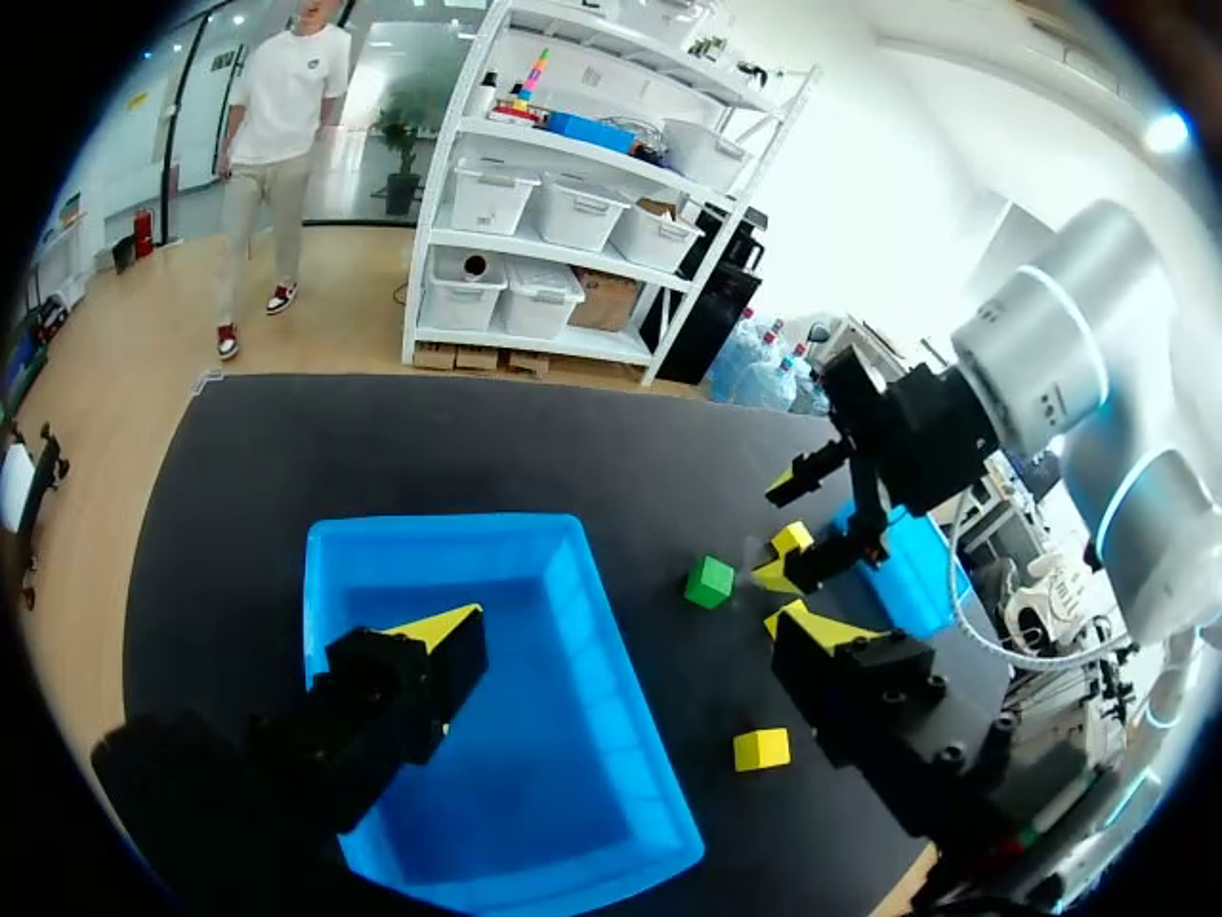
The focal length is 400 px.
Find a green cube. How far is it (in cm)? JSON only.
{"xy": [711, 583], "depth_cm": 31.6}
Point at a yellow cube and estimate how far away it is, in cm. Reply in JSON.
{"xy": [760, 749], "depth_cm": 22.6}
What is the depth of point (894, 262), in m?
2.310
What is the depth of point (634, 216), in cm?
131.3
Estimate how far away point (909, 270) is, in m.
2.379
